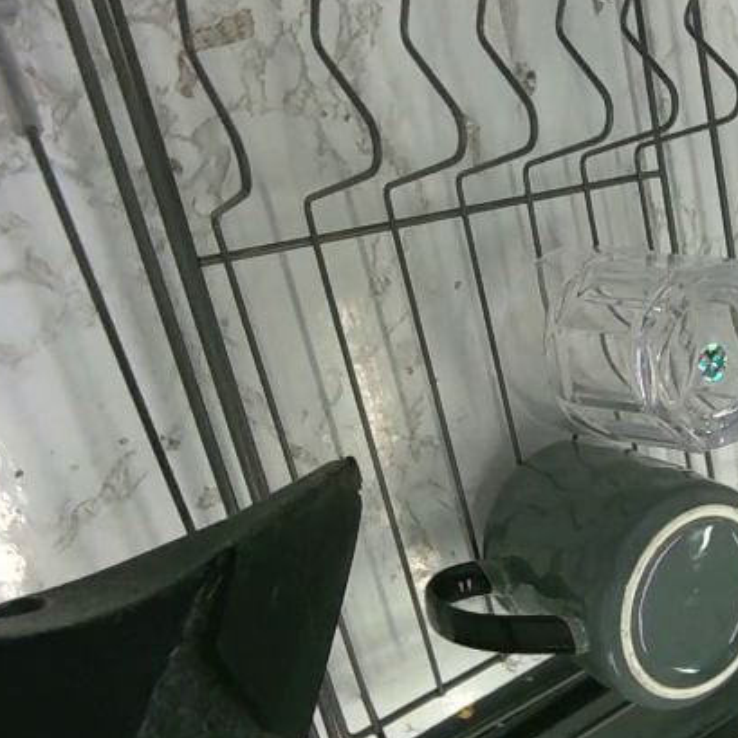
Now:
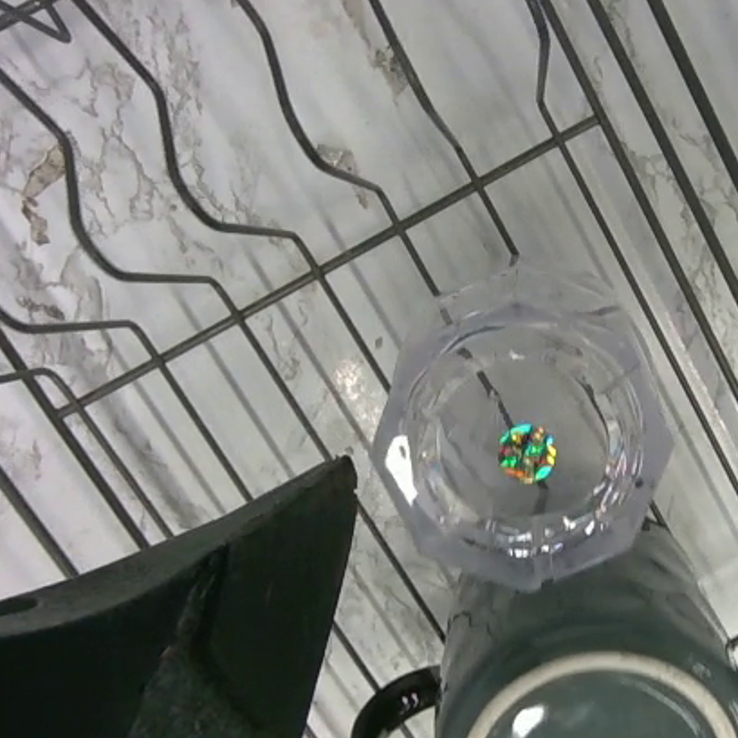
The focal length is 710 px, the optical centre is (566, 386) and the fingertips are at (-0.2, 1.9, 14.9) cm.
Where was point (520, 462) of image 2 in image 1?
[709, 366]
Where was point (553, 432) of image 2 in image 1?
[726, 349]
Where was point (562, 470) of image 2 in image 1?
[727, 374]
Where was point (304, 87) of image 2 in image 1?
[458, 65]
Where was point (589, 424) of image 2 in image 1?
out of view
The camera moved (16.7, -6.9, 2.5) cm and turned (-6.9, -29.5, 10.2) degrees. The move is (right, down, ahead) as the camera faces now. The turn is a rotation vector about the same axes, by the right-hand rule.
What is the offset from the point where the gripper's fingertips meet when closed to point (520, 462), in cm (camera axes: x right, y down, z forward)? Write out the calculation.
Same point in image 1: (709, 366)
Lens distortion: small
With the camera's turn undone = (709, 366) rotated by (6.9, 29.5, -10.2) degrees = (1167, 186)
Parallax in x = 1167 - 520 = 647 px
Pixels from centre = 1167 - 566 = 601 px
Depth = (focal length × move right - pixels from centre × move ahead) / parallax = (710 × 16.7 - 601 × 2.5) / 647 = (11857 - 1502.5) / 647 = 10354.5 / 647 = 16.0 cm
Right of the camera = (x - centre x) × depth / focal length = (520 - 566) × 16.0 / 710 = -1.0 cm
Down from the camera = (y - centre y) × depth / focal length = (462 - 386) × 16.0 / 710 = 1.7 cm
From the fingertips = (right, down, depth) - fingertips = (-1.0, 1.7, 16.0) - (-0.2, 1.9, 14.9) = (-0.8, -0.2, 1.1) cm
Between the fingers? maybe
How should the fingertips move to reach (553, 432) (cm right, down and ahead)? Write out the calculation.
Same point in image 1: (726, 349)
Lens distortion: small
With the camera's turn undone = (726, 349) rotated by (6.9, 29.5, -10.2) degrees = (1193, 157)
Parallax in x = 1193 - 553 = 640 px
Pixels from centre = 1193 - 566 = 627 px
Depth = (focal length × move right - pixels from centre × move ahead) / parallax = (710 × 16.7 - 627 × 2.5) / 640 = (11857 - 1567.5) / 640 = 10289.5 / 640 = 16.1 cm
Right of the camera = (x - centre x) × depth / focal length = (553 - 566) × 16.1 / 710 = -0.3 cm
Down from the camera = (y - centre y) × depth / focal length = (432 - 386) × 16.1 / 710 = 1.0 cm
From the fingertips = (right, down, depth) - fingertips = (-0.3, 1.0, 16.1) - (-0.2, 1.9, 14.9) = (-0.1, -0.9, 1.2) cm
Between the fingers? maybe
